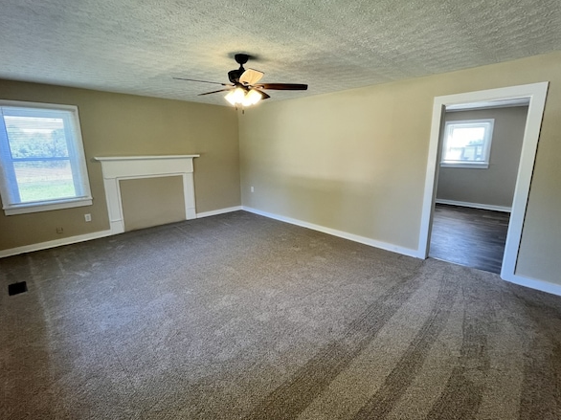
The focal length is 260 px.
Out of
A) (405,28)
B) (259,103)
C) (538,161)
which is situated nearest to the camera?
(405,28)

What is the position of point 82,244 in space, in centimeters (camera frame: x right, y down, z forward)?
(-296, 51, 402)

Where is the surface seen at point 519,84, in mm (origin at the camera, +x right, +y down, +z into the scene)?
(2335, -1226, 2486)

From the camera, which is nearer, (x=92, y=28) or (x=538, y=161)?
(x=92, y=28)

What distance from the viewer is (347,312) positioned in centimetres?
237

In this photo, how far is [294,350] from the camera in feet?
6.38

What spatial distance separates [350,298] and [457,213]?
447cm

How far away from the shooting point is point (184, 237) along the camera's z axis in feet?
14.1

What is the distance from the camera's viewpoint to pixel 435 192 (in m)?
3.29

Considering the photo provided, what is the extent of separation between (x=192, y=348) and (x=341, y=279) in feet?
5.43

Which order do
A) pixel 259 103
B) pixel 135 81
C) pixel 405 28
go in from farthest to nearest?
pixel 259 103 > pixel 135 81 > pixel 405 28

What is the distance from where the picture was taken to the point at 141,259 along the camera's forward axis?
348 centimetres

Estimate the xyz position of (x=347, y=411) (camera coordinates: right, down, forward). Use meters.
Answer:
(0.37, 1.13, 1.49)

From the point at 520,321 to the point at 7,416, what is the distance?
3.59 metres

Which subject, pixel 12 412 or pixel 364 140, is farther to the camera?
pixel 364 140

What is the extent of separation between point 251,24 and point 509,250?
3346 mm

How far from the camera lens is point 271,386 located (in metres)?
1.66

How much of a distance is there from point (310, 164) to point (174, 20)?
310cm

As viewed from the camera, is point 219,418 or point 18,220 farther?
point 18,220

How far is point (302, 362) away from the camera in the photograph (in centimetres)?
184

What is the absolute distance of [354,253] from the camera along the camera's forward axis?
3.67 m

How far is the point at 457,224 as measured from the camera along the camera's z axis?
4.91 meters

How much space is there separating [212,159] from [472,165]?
5.98m
